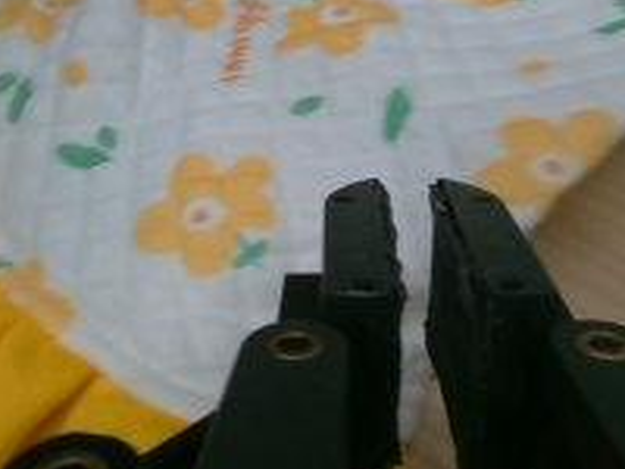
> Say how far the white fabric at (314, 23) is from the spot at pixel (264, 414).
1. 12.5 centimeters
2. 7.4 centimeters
1
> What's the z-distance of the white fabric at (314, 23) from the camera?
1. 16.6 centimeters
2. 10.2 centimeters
1
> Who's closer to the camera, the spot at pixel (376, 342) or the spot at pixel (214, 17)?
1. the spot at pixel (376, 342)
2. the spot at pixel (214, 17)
1
